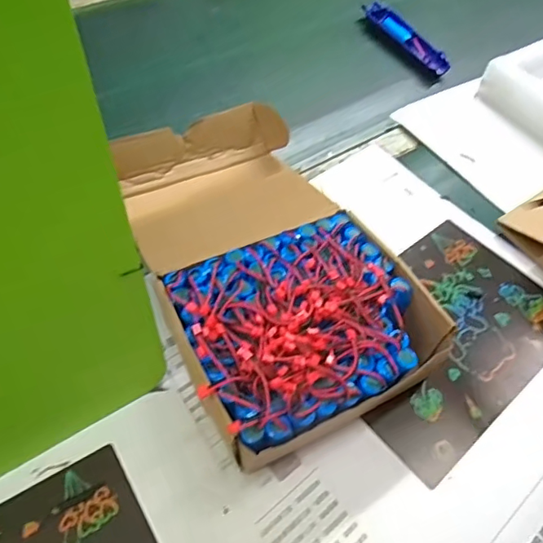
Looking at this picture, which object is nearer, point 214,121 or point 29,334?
point 214,121

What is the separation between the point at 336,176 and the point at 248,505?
0.314m

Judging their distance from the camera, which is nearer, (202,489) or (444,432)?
(202,489)

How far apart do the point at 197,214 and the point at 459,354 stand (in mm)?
238

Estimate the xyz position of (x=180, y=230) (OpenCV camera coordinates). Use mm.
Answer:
(-73, -33, 420)

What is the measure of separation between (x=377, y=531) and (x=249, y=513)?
0.264 feet

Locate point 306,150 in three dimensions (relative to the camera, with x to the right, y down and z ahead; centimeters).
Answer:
(3.8, -13.0, 56.3)

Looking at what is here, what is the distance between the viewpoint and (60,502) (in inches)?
12.60

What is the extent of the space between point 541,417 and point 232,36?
58.1 centimetres

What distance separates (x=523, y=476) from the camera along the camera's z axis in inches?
13.82

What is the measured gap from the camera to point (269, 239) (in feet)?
1.294

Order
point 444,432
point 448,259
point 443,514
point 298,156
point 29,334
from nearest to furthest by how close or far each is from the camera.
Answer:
point 443,514
point 444,432
point 448,259
point 298,156
point 29,334

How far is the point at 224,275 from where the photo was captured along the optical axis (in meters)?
0.372

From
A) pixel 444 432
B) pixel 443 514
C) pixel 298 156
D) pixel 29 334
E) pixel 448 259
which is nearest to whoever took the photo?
pixel 443 514

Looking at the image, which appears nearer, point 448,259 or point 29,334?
point 448,259

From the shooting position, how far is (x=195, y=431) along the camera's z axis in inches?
13.91

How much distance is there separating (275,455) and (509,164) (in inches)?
17.66

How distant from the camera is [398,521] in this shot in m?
0.329

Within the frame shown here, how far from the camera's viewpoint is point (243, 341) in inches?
12.92

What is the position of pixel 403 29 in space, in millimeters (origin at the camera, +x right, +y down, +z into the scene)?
(170, -313, 676)

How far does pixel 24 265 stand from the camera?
652mm

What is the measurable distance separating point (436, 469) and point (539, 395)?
0.107m

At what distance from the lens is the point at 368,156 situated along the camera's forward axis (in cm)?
53.9
